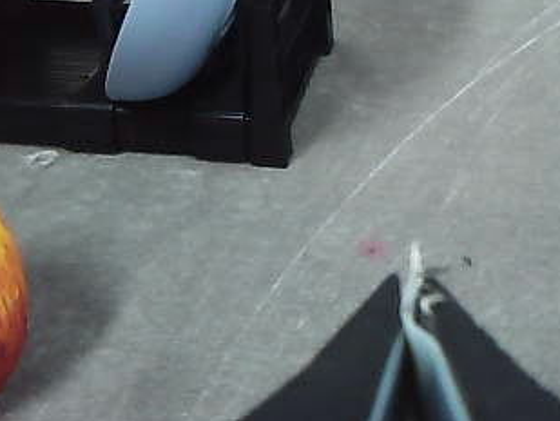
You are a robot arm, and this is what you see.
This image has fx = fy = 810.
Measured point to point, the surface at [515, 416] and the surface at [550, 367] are 19.1 centimetres apart.
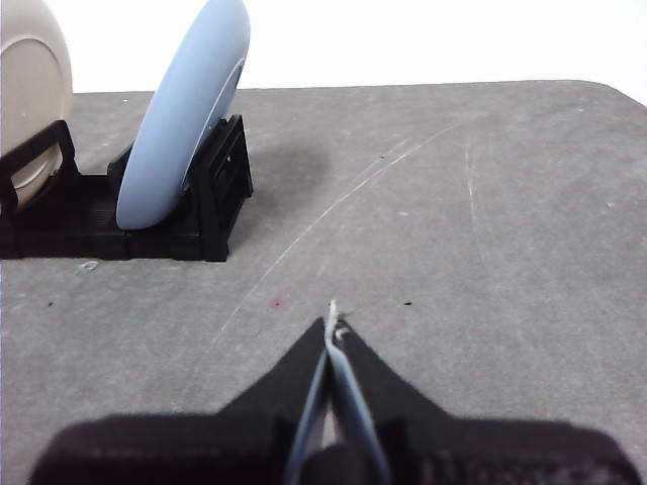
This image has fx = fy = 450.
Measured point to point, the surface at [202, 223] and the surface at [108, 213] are 12.5 centimetres apart.
